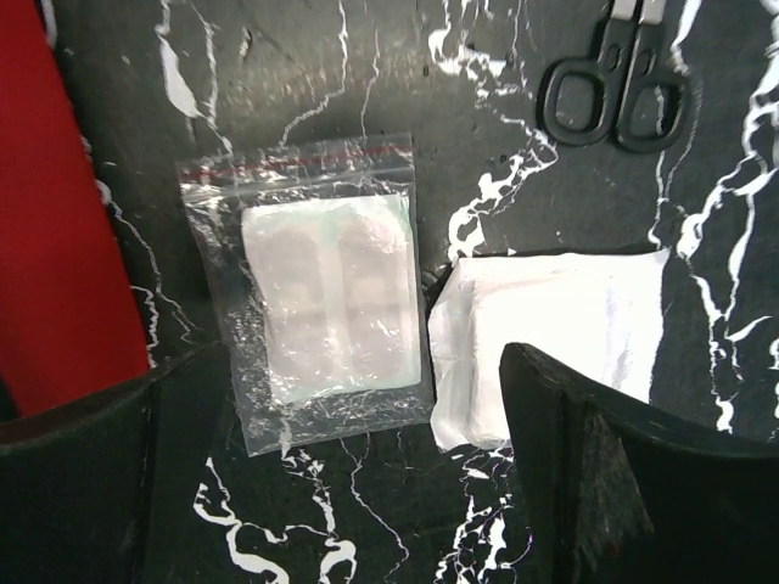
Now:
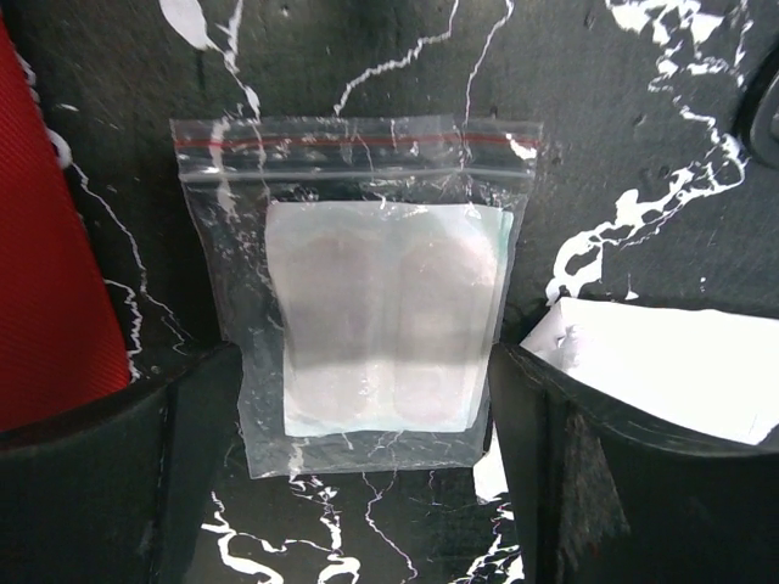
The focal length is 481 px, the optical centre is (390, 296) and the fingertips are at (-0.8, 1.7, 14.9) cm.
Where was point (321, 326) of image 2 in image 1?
[289, 300]
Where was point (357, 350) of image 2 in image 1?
[318, 318]
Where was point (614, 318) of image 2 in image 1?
[502, 270]
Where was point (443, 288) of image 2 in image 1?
[371, 258]
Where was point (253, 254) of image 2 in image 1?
[236, 252]
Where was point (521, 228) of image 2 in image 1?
[416, 207]
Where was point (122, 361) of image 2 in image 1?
[143, 355]
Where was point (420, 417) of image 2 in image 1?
[377, 374]
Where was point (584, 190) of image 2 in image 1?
[455, 177]
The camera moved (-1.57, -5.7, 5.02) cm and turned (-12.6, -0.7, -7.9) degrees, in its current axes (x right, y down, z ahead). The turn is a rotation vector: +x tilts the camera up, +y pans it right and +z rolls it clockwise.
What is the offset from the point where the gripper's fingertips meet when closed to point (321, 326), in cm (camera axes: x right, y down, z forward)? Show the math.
In image 1: (289, 300)
Lens distortion: small
With the camera's turn undone = (289, 300) rotated by (12.6, 0.7, 7.9) degrees = (300, 179)
Disparity in y = 179 - 326 = -147 px
Pixels from centre = 179 - 296 = -117 px
Depth = (focal length · move down - pixels from centre · move ahead) / disparity = (481 · (-5.7) - (-117) · 5.02) / (-147) = (-2741.7 - (-587.34)) / (-147) = -2154.36 / (-147) = 14.7 cm
Right of the camera = (x - centre x) · depth / focal length = (321 - 390) · 14.7 / 481 = -2.1 cm
Down from the camera = (y - centre y) · depth / focal length = (326 - 296) · 14.7 / 481 = 0.9 cm
Offset = (right, down, depth) - fingertips = (-2.1, 0.9, 14.7) - (-0.8, 1.7, 14.9) = (-1.3, -0.8, -0.2) cm
Between the fingers? yes
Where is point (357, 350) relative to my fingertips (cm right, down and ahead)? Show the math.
In image 1: (318, 318)
Lens distortion: small
With the camera's turn undone = (318, 318) rotated by (12.6, 0.7, 7.9) degrees = (328, 202)
Disparity in y = 202 - 350 = -148 px
Pixels from centre = 202 - 296 = -94 px
Depth = (focal length · move down - pixels from centre · move ahead) / disparity = (481 · (-5.7) - (-94) · 5.02) / (-148) = (-2741.7 - (-471.88)) / (-148) = -2269.82 / (-148) = 15.3 cm
Right of the camera = (x - centre x) · depth / focal length = (357 - 390) · 15.3 / 481 = -1.0 cm
Down from the camera = (y - centre y) · depth / focal length = (350 - 296) · 15.3 / 481 = 1.7 cm
Offset = (right, down, depth) - fingertips = (-1.0, 1.7, 15.3) - (-0.8, 1.7, 14.9) = (-0.2, 0.0, 0.4) cm
Between the fingers? yes
